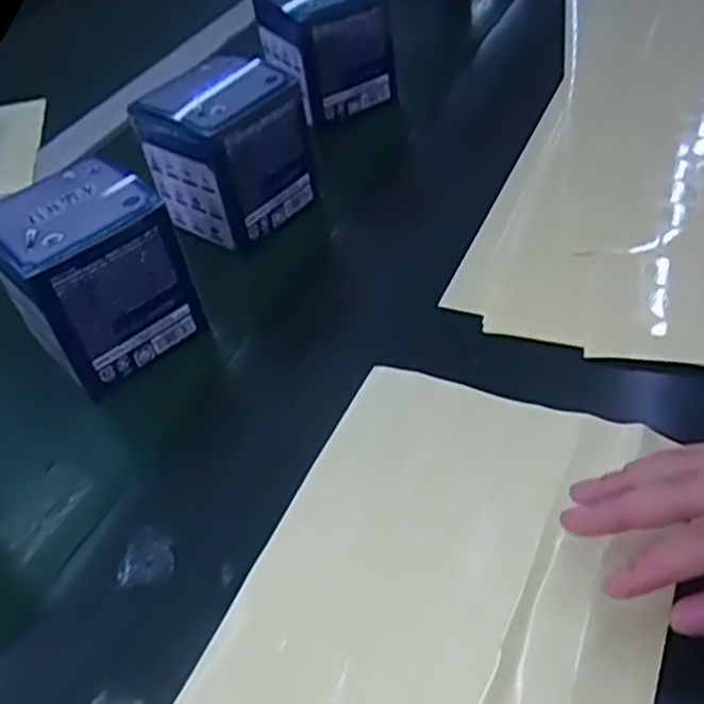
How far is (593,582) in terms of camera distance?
0.30 m

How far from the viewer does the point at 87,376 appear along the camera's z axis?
1.337 ft

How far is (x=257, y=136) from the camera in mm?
460

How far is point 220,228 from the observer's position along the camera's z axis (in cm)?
49.2

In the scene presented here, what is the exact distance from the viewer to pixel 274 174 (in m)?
0.49

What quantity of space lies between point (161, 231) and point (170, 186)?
114 mm

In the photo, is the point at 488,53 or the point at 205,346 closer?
the point at 205,346

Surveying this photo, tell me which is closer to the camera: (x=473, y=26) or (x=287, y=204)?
(x=287, y=204)

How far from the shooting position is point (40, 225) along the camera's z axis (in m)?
0.38

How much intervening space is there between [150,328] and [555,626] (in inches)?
10.30

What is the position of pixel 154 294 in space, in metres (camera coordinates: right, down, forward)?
(-0.108, -0.032, 0.411)

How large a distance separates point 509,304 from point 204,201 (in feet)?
0.69

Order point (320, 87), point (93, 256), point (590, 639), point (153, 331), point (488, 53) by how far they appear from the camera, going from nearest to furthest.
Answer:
point (590, 639)
point (93, 256)
point (153, 331)
point (320, 87)
point (488, 53)

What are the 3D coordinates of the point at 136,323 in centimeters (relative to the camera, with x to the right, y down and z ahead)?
(-12.0, -1.6, 41.8)

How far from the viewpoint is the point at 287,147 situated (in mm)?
487

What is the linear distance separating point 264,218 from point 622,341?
24.4 centimetres

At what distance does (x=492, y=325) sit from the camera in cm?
52.2

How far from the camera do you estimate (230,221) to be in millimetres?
481

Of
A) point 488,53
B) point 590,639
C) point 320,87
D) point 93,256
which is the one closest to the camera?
point 590,639

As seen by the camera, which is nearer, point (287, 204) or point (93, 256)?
point (93, 256)

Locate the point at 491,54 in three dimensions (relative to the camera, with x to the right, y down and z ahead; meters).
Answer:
(0.139, -0.294, 0.742)

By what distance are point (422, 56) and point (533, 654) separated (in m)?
0.66

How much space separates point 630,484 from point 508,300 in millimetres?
232
